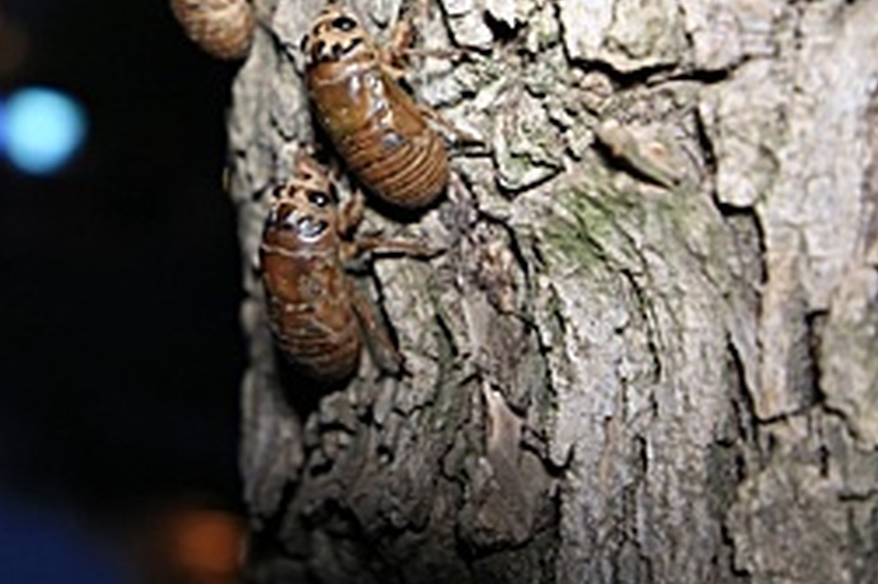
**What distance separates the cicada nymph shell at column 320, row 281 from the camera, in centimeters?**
23.9 cm

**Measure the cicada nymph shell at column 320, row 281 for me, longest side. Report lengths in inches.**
1.2 in

